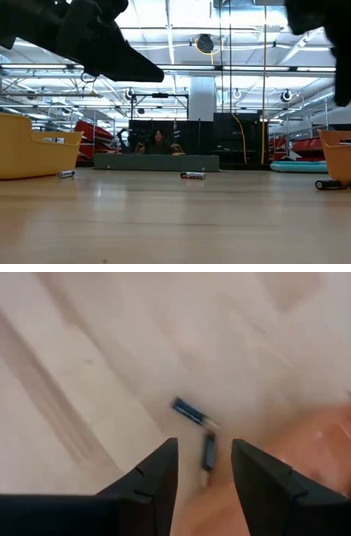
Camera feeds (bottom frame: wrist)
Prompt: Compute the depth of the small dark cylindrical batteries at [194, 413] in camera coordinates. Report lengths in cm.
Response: Depth: 19.6 centimeters.

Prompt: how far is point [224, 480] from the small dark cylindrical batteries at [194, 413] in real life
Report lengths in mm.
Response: That's roughly 63 millimeters.

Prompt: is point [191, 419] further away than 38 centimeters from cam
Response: No

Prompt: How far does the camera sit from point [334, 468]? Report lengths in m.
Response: Estimated at 0.198 meters.

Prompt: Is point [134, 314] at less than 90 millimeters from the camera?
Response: No

